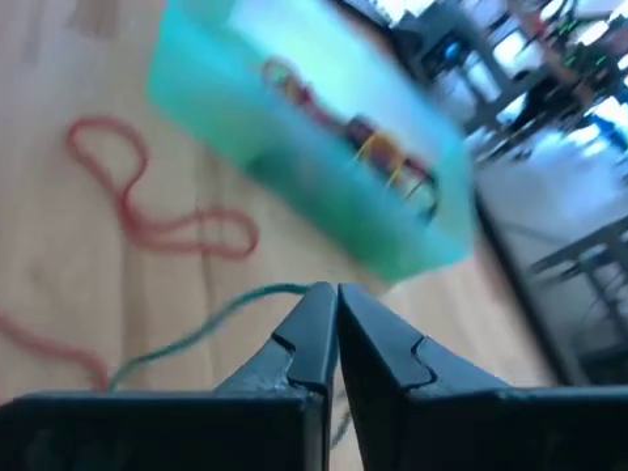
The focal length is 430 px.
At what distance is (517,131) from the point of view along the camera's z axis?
358.7 cm

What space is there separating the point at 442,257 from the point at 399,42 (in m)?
0.472

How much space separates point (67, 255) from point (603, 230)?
3.216 m

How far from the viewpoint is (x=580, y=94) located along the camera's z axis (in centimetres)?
325.2

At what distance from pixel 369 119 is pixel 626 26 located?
4247 mm

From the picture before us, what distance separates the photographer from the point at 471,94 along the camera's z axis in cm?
353.5

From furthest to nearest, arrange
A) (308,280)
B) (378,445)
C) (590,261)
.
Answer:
(590,261)
(308,280)
(378,445)

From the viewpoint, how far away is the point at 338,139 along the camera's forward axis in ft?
1.199

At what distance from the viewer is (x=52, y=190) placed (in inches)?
7.86

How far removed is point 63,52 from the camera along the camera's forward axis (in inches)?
9.77

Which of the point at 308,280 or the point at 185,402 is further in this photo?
the point at 308,280

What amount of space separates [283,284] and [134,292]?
91 mm

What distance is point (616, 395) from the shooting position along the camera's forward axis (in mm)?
36

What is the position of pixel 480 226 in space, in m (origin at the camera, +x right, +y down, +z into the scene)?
(0.194, -0.010, 0.500)

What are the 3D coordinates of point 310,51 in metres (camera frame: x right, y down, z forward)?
(-0.003, -0.176, 0.406)

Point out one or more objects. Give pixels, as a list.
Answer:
- thin teal band [224, 312]

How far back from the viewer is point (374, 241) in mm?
308

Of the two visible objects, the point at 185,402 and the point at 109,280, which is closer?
the point at 185,402
